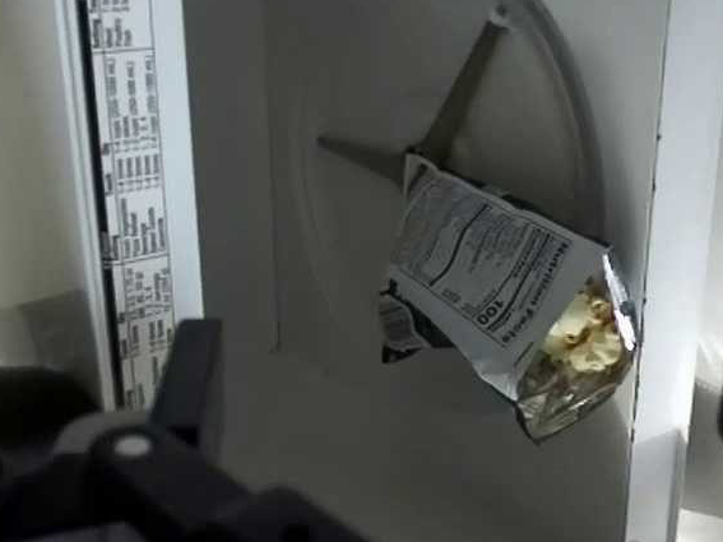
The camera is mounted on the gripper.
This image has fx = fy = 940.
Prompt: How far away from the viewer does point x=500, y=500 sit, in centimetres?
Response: About 54.0 centimetres.

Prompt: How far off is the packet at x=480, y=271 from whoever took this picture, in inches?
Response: About 17.3 inches.

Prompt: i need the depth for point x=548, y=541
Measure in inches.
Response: About 20.1 inches.

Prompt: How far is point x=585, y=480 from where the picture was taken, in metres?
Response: About 0.484 metres.

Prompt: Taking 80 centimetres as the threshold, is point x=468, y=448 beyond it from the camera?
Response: No.

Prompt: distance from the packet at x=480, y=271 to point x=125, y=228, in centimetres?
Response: About 20.7 centimetres.

